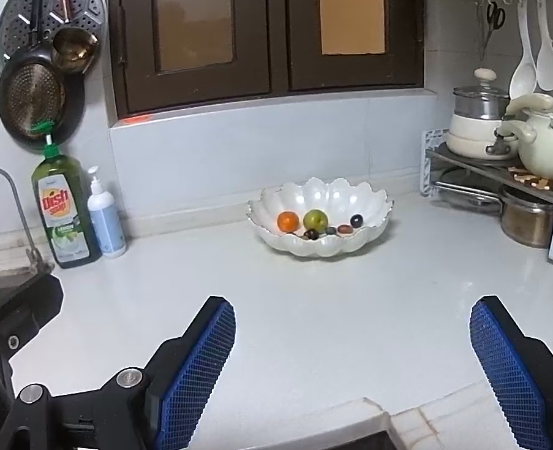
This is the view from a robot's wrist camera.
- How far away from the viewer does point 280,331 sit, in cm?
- Approximately 51.9 cm.
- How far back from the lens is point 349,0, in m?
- Around 0.787 m.
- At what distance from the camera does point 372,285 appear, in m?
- Somewhere near 0.587 m.
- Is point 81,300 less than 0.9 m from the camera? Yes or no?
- yes
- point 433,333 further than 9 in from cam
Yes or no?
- yes
